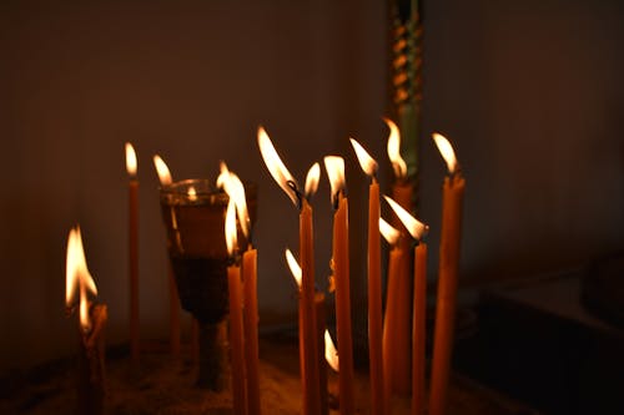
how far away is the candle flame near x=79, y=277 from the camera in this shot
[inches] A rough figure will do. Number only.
21

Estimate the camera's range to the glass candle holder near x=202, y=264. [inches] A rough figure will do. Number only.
24

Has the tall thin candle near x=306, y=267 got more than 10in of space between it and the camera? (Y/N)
Y

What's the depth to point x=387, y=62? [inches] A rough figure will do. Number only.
33

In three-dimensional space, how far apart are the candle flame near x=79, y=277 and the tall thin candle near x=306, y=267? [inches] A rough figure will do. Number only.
5

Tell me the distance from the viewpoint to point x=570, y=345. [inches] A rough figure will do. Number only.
31

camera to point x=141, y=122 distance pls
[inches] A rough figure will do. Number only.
29

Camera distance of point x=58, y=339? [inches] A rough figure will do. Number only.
29

